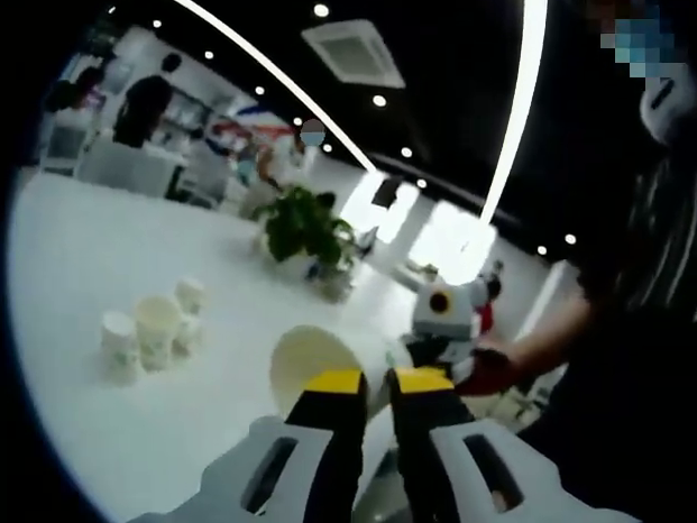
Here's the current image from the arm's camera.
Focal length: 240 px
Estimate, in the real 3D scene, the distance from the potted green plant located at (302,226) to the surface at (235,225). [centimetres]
approx 59.6 centimetres

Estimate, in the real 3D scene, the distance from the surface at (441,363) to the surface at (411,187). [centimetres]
approx 536.2 centimetres

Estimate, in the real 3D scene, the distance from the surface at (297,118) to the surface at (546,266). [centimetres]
approx 668.5 centimetres

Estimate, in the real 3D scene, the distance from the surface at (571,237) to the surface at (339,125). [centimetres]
approx 504.5 centimetres

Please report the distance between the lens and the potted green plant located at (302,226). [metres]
0.729 metres or so.

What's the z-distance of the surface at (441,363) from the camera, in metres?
It's roughly 0.181 metres from the lens.

